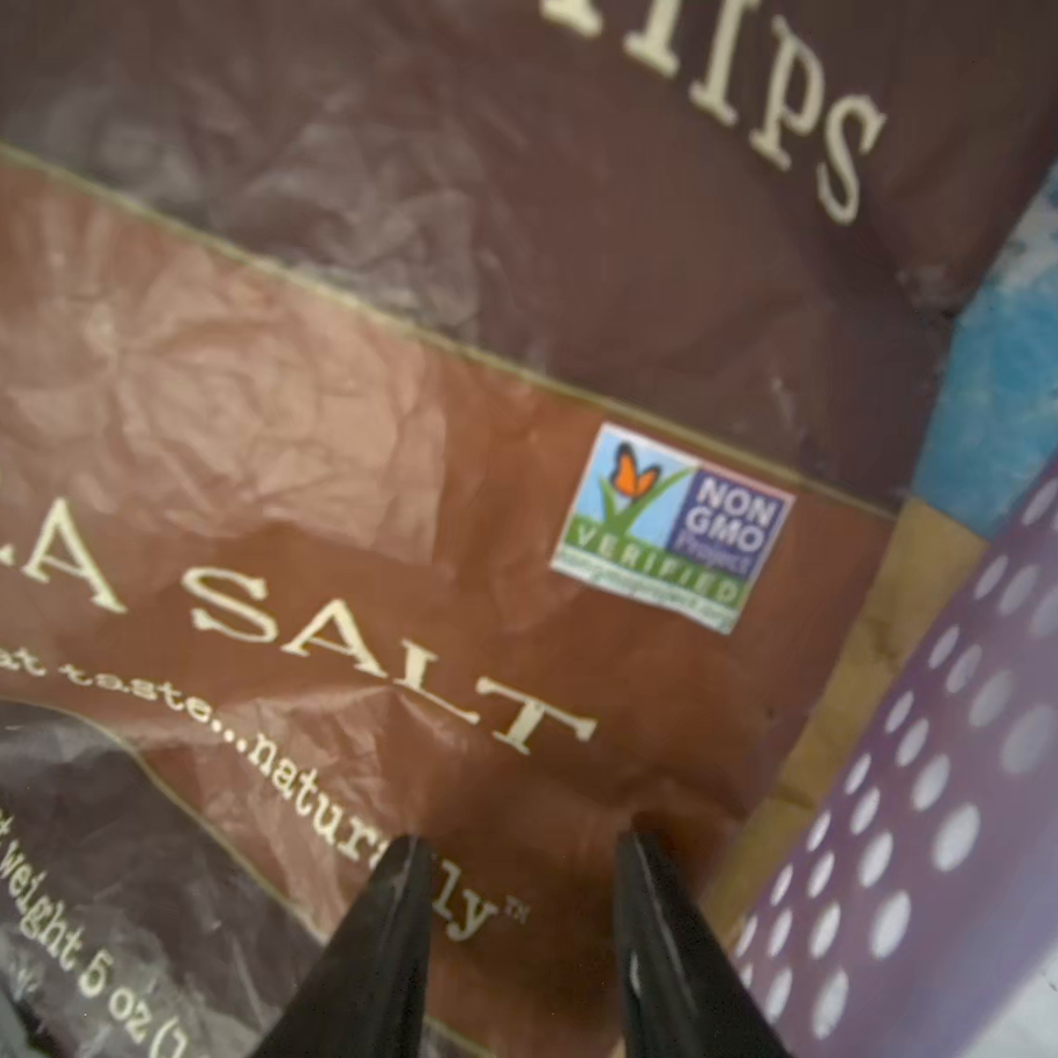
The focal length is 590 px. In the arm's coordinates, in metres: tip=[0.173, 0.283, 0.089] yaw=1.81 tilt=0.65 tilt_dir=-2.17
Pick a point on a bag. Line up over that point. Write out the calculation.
Bag: pixel (521, 838)
Where the gripper would land: (525, 867)
Offset right in the picture ~ 0.000 m
Offset up in the picture ~ 0.005 m
Picture right, in the arm's axes = (cos(yaw), sin(yaw)) = (cos(1.81), sin(1.81)) = (-0.237, 0.972)
Picture up, in the arm's axes = (-sin(yaw), cos(yaw)) = (-0.972, -0.237)
Move = offset right * picture right + offset up * picture up = 0.000 * (-0.237, 0.972) + 0.005 * (-0.972, -0.237) = (-0.005, -0.001) m
Target = tip + move = (0.173, 0.283) + (-0.005, -0.001) = (0.168, 0.282) m
Distance to move = sqrt((-0.005)**2 + (-0.001)**2) = 0.005 m
Lined up to begin with (within 0.02 m)? 0.005 < 0.02, so yes
